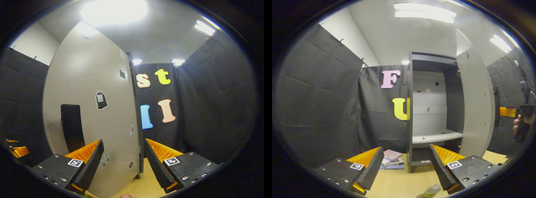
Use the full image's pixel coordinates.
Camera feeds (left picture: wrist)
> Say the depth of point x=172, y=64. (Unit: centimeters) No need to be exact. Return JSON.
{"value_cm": 128}
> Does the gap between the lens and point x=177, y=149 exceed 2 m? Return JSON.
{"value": false}
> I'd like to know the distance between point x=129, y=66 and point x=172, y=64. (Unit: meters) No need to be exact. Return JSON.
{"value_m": 1.18}
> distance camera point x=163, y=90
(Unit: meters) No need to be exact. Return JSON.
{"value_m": 1.07}
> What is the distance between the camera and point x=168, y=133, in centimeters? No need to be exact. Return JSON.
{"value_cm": 84}
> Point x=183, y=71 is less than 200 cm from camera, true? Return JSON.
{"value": true}
